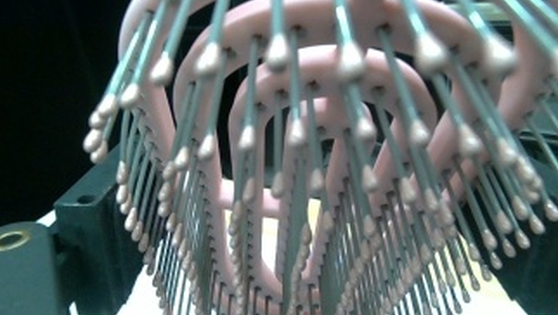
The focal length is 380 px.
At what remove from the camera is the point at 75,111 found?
120.8 cm

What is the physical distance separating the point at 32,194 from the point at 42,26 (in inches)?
19.73

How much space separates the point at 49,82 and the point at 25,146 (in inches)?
8.00

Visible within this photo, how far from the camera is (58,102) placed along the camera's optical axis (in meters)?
1.152

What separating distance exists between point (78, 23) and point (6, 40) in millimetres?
236

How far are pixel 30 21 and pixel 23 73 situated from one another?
0.148 m

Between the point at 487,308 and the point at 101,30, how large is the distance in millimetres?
1328

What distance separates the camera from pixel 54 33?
1105mm

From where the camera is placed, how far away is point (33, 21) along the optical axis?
41.05 inches

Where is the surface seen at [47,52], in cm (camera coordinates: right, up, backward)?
(-68.9, 31.3, -109.7)

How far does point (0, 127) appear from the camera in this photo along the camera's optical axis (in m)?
1.011

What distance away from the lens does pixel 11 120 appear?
3.391 feet

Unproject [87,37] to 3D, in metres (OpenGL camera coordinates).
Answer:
(-0.623, 0.392, -1.200)

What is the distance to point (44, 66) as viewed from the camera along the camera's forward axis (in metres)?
1.094

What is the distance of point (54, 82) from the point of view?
113.0cm

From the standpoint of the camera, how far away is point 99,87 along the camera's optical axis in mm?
1272

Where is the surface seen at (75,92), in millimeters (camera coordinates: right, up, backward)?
(-657, 210, -1196)
